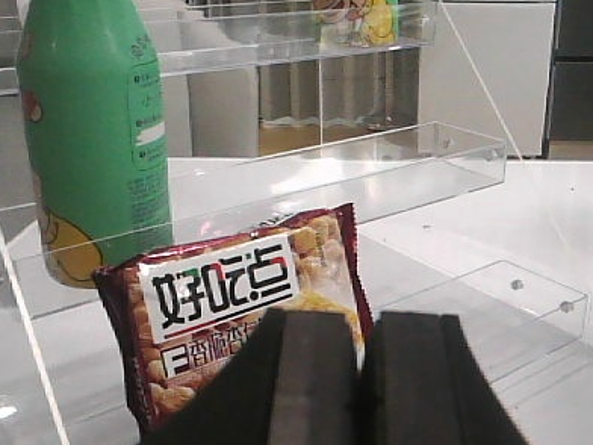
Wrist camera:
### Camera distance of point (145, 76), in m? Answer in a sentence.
The distance from the camera to point (145, 76) is 0.364 metres.

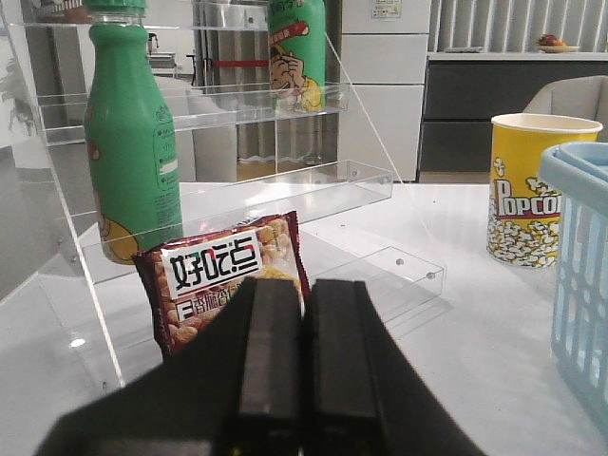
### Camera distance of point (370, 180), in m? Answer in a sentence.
The distance from the camera to point (370, 180) is 0.529 metres.

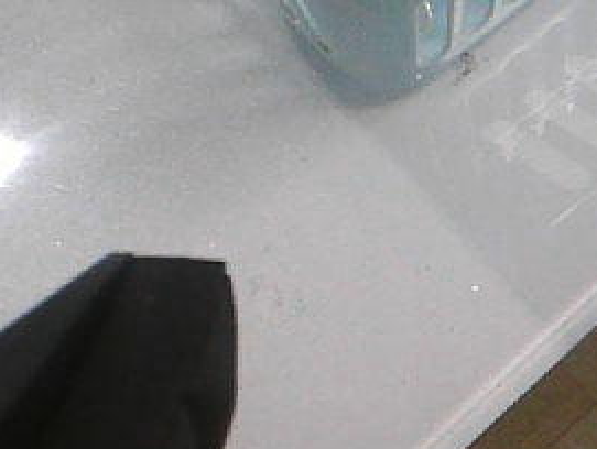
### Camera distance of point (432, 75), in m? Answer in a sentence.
The distance from the camera to point (432, 75) is 0.377 metres.

